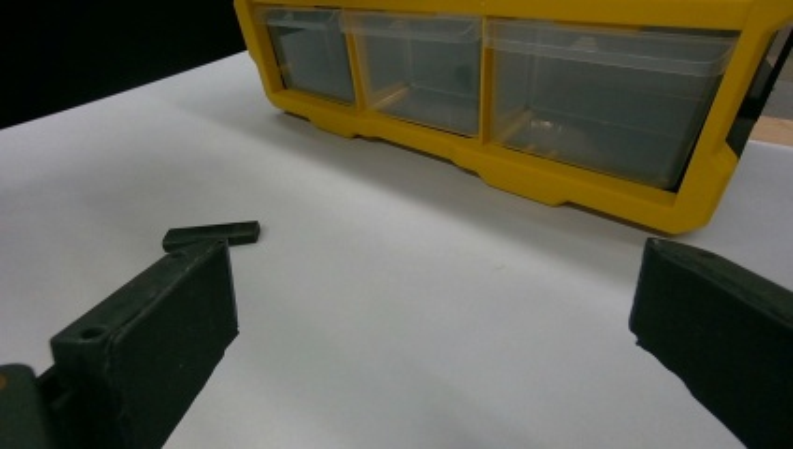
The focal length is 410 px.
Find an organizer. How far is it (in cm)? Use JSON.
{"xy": [573, 96], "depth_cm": 22.8}
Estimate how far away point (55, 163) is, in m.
0.388
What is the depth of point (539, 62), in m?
0.230
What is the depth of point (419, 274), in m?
0.223
